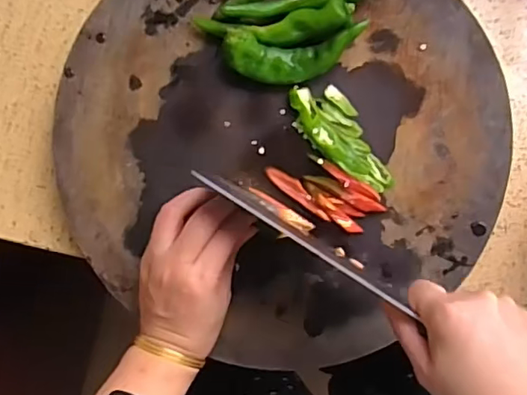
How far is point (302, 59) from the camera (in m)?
0.432
